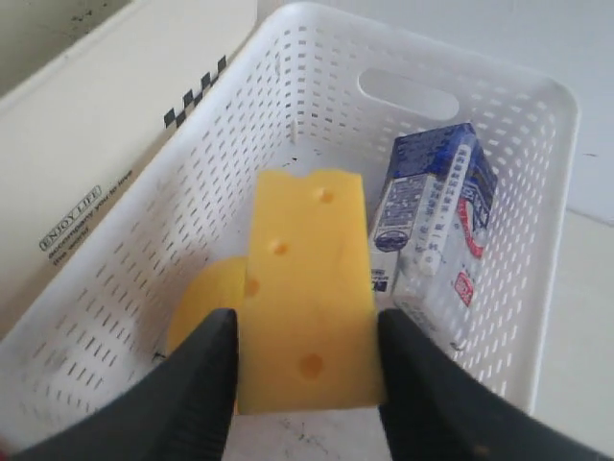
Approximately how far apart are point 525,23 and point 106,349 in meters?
0.23

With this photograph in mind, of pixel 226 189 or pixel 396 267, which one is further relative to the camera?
pixel 226 189

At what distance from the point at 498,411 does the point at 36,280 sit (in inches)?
5.95

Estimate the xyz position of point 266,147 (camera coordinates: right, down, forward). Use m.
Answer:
(-0.023, -0.038, 0.276)

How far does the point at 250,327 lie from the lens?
0.356 ft

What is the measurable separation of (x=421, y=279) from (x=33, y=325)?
13.7cm

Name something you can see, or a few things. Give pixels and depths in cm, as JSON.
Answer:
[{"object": "cheese wedge", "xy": [307, 307], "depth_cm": 11.0}, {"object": "white basket", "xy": [241, 145], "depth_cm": 24.1}]

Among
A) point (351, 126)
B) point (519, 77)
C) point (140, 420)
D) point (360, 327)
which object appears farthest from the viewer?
point (351, 126)

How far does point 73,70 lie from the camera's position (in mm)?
131

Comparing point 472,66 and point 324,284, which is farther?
point 472,66

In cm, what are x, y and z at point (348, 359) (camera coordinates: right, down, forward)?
(1.0, 3.2, 10.4)

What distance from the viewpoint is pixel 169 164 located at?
18.3 cm

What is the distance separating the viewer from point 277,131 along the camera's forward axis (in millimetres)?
284

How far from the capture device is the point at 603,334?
0.803 feet

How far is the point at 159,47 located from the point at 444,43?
0.436 feet

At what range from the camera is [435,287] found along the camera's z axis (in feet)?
0.62

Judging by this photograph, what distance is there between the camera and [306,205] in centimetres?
12.7

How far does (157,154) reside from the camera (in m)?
0.18
